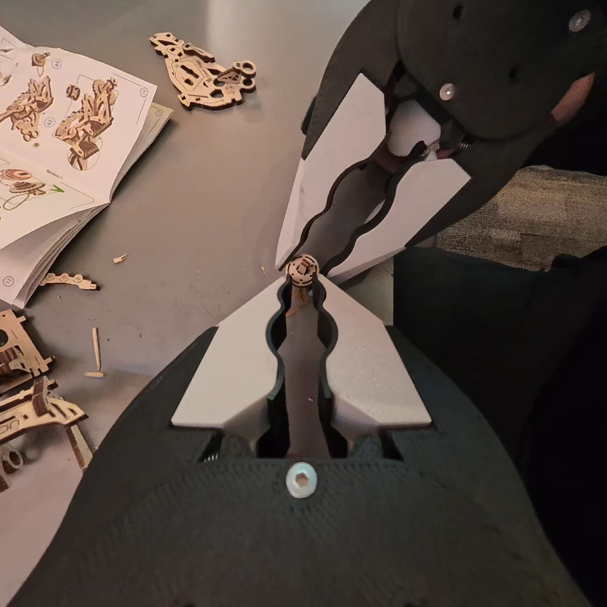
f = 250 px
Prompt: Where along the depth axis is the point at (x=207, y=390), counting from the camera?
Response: ~7.1cm.

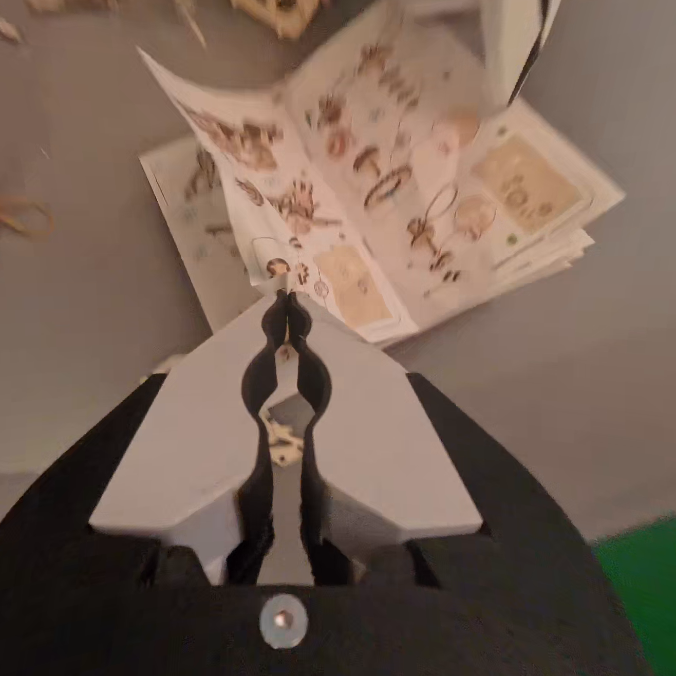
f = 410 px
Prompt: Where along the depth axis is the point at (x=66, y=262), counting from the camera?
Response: ~21.7cm.

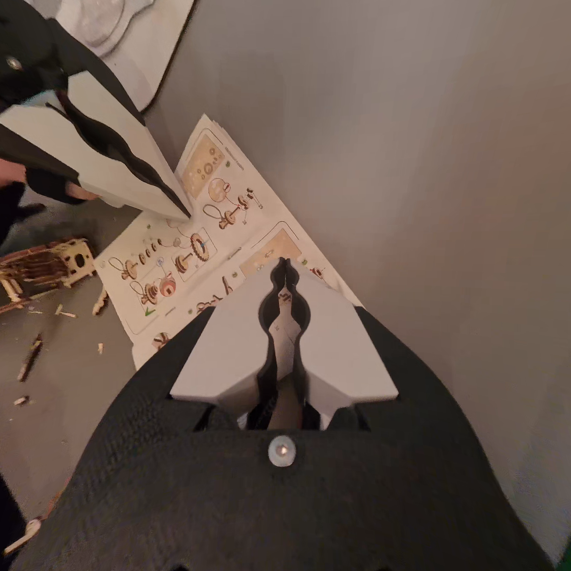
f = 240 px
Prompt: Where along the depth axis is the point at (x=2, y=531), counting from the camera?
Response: ~25.5cm.

